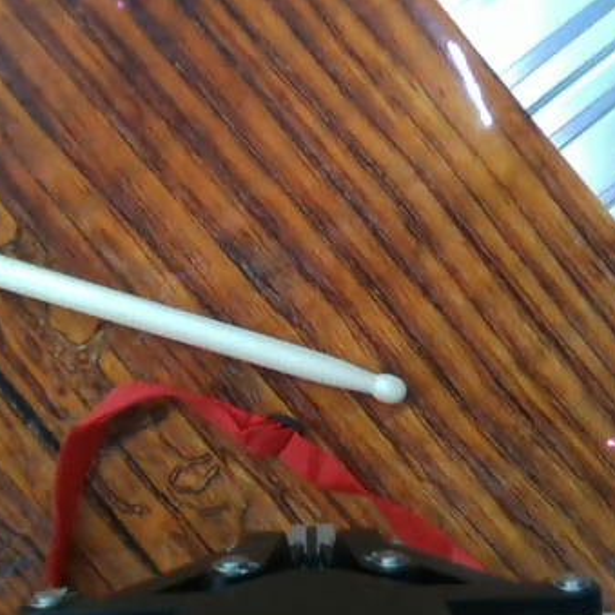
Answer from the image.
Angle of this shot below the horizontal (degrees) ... 82 deg
